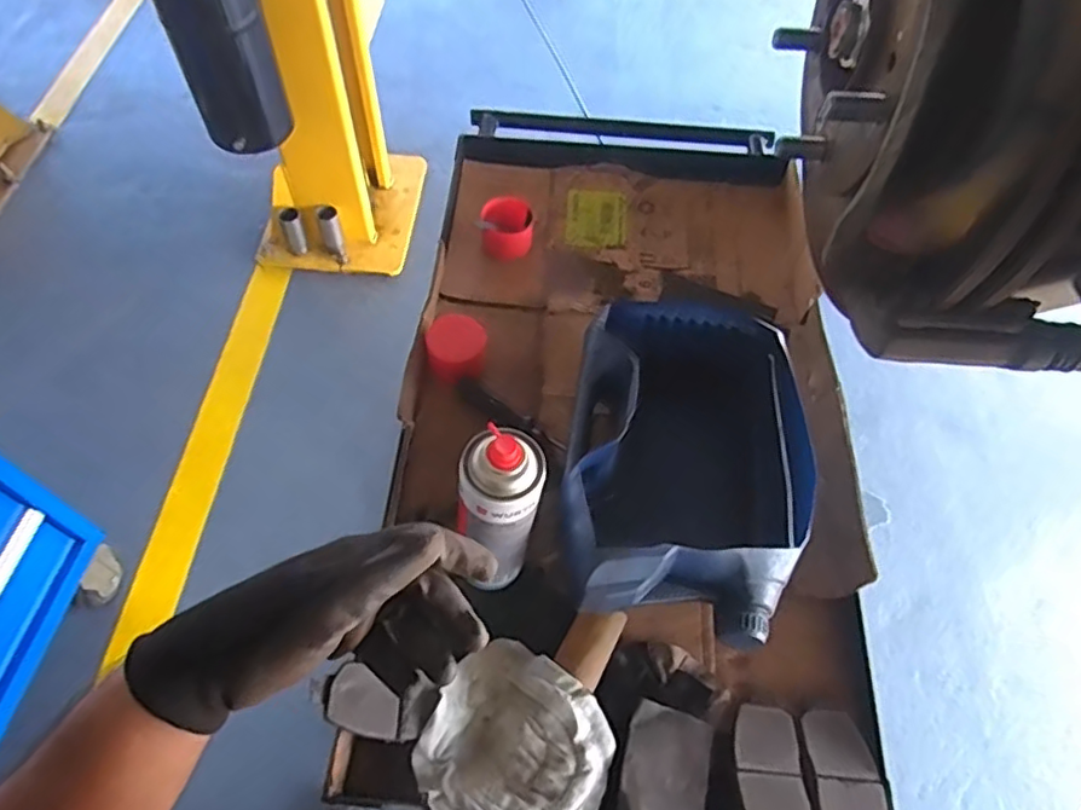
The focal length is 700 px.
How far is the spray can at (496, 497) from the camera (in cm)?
59.3
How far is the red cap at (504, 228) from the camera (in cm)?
88.1
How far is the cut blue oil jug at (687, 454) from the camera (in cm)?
67.3
